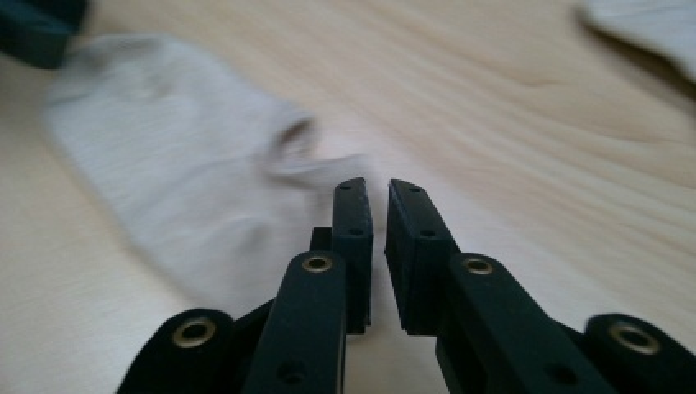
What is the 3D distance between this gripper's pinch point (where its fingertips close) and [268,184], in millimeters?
49

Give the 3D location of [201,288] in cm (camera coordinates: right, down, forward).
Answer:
(-4.8, 3.0, 11.8)

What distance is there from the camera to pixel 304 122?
0.523 feet

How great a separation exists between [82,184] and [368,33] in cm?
15.1

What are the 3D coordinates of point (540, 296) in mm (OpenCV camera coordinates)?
(67, 34, 122)

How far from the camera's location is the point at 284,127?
0.515ft

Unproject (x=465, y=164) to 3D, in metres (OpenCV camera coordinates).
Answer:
(0.049, -0.013, 0.149)

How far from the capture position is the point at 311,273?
6.6 centimetres

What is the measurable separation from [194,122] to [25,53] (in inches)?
2.53

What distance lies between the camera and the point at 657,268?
0.419 feet

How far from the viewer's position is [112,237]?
13.1cm

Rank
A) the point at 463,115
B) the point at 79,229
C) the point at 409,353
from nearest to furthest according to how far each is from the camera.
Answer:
the point at 409,353
the point at 79,229
the point at 463,115

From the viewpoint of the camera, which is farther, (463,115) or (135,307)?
(463,115)

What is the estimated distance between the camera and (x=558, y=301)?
121 mm

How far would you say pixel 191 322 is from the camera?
5.7cm

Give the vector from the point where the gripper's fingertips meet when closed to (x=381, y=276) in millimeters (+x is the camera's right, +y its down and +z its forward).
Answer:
(2, 19, 0)

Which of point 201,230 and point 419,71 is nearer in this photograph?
point 201,230

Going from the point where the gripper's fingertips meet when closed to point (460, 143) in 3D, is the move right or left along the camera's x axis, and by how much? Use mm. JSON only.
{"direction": "right", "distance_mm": 40}

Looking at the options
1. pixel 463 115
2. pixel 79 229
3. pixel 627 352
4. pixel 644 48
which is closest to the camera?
pixel 627 352

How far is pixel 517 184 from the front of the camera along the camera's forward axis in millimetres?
144

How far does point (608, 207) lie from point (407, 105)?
0.092m

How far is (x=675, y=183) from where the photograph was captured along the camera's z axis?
0.146 meters

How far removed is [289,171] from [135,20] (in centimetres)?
13.8

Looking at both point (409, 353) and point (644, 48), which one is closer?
point (409, 353)

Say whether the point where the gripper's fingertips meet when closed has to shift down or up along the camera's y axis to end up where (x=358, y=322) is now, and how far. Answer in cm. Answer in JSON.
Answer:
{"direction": "down", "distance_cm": 2.1}

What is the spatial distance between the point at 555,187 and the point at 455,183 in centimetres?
4.1

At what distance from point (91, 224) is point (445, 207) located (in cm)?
13.5
